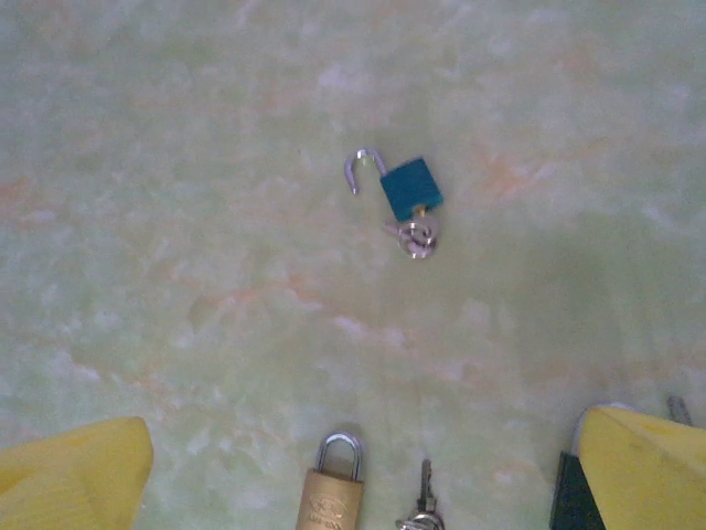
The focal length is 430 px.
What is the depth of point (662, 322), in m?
0.17
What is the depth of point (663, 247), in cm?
18.0
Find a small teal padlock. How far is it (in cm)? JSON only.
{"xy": [410, 188], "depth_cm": 20.8}
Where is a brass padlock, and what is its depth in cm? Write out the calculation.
Location: (332, 497)
Opposite edges: (305, 478), (362, 487)
Size in the image = √((362 - 305)² + (487 - 478)²) = 58 px
Actual size ≈ 2.5 cm
Depth = focal length · actual size / size in the image = 430 · 2.5 / 58 = 18.5 cm
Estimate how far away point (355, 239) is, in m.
0.22
